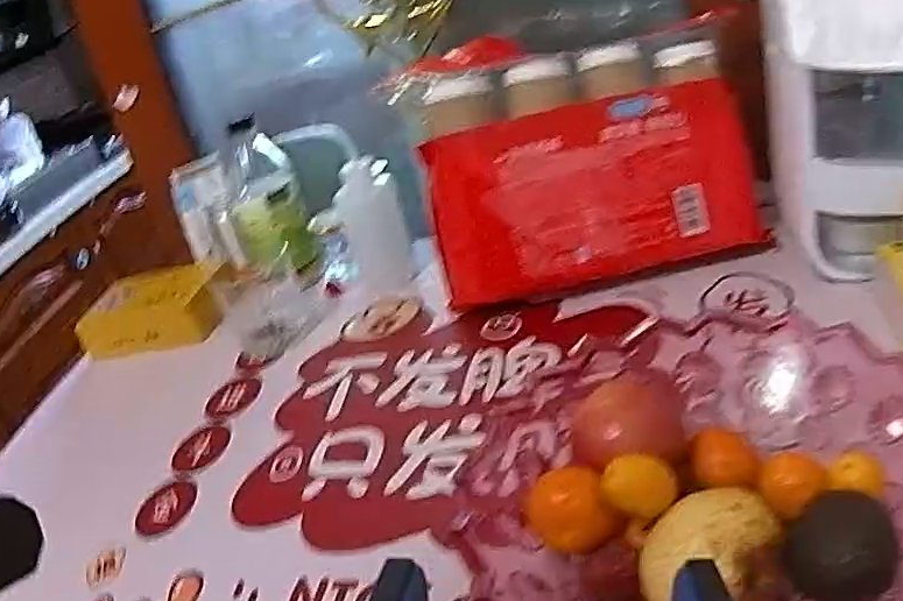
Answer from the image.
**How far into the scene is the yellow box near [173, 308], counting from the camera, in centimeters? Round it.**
68 cm

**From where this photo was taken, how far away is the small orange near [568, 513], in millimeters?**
344 mm

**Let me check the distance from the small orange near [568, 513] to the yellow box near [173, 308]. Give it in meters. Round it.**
0.54 m

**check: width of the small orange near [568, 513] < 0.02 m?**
nope

